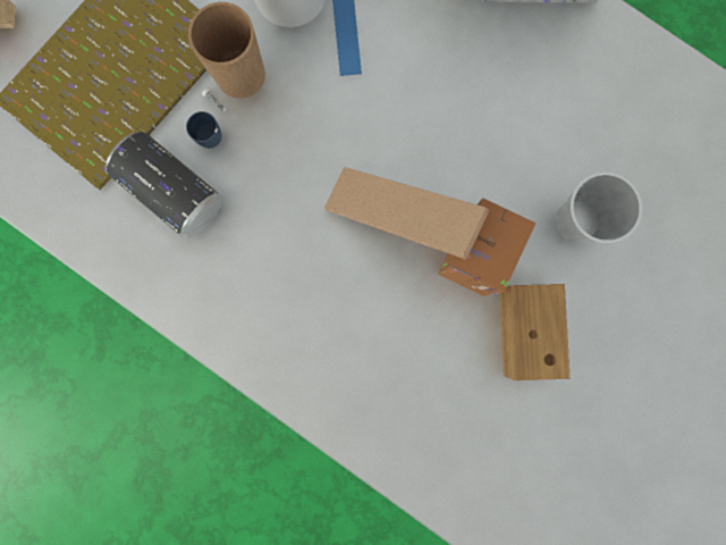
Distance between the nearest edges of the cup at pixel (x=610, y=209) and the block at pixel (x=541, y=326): 5.3 cm
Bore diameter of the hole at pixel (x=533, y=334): 1.0 cm
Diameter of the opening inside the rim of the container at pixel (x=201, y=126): 3.4 cm
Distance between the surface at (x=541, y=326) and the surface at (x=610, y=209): 16.4 cm
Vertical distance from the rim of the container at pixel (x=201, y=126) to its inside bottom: 3.4 cm
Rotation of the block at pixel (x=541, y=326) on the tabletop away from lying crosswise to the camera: 88 degrees
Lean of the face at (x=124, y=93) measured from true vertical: 90 degrees
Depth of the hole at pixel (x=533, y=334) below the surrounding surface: 0.5 cm
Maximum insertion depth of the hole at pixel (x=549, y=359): 1.0 cm
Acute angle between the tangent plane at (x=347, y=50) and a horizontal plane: 0 degrees
